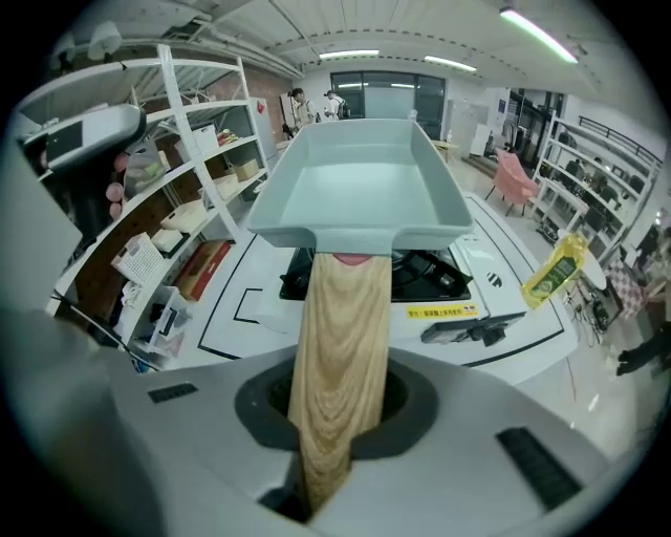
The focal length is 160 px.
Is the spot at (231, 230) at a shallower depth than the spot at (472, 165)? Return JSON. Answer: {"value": true}
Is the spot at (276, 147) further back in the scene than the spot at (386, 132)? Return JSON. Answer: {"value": true}
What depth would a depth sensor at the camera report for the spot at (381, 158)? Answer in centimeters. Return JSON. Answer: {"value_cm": 16}
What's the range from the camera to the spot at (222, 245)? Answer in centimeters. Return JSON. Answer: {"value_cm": 128}
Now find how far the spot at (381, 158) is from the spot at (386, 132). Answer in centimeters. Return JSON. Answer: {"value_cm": 4}
